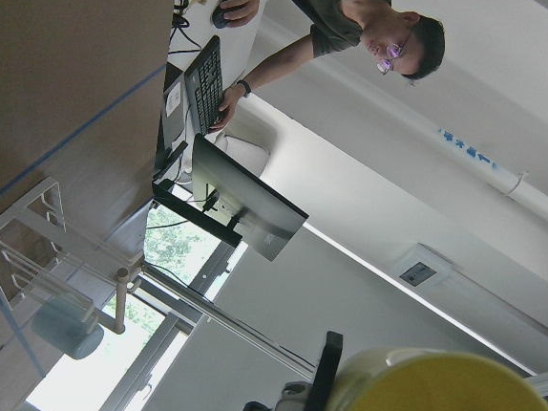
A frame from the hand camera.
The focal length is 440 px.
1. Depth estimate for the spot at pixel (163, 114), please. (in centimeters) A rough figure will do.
approx. 96 cm
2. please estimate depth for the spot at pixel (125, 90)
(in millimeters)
approx. 677 mm
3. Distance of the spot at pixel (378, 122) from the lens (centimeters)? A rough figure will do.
approx. 249 cm
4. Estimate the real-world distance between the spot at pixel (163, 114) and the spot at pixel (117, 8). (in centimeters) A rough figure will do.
approx. 42 cm
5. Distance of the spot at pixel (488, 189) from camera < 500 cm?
yes
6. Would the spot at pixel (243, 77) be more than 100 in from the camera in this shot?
no
